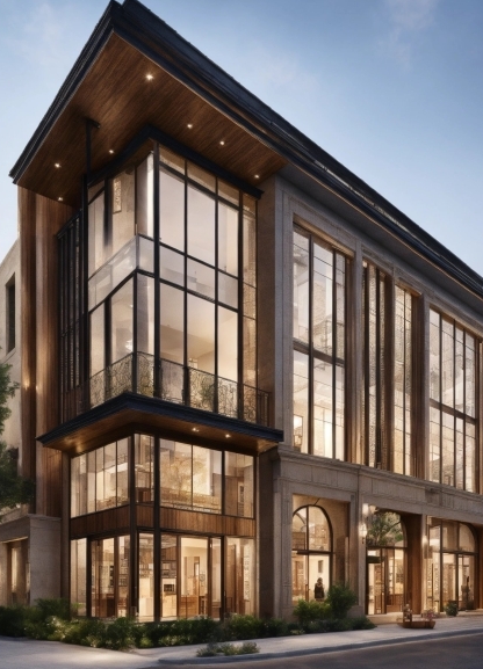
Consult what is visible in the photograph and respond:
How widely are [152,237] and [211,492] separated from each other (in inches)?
356

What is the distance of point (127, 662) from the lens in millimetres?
17962

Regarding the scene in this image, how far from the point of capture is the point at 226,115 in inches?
1044

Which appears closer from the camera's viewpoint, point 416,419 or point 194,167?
point 194,167

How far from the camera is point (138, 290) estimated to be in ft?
84.4

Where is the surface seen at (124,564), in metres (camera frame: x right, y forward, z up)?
(-3.81, 24.84, -7.51)

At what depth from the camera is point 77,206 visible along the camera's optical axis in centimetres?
3403

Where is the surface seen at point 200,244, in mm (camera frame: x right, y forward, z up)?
(-1482, 28093, 3255)

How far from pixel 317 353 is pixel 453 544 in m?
17.3

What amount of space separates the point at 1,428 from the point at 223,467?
11630 millimetres

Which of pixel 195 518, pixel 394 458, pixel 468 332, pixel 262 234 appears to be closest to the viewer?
pixel 195 518

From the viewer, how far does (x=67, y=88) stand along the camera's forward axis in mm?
26369

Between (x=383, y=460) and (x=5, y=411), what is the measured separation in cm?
1731

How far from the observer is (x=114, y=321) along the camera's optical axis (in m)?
27.8

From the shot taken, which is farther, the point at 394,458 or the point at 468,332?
the point at 468,332

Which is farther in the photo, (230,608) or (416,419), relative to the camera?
(416,419)

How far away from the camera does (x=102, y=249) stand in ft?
95.8

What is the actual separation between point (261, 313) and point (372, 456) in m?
9.71

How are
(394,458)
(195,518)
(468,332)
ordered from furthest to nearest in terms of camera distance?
(468,332), (394,458), (195,518)

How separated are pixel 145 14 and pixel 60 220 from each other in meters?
13.1

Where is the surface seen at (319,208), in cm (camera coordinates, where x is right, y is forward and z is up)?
(330, 3268, 530)

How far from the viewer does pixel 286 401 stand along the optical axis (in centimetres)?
2895

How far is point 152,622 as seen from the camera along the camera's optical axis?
23576mm
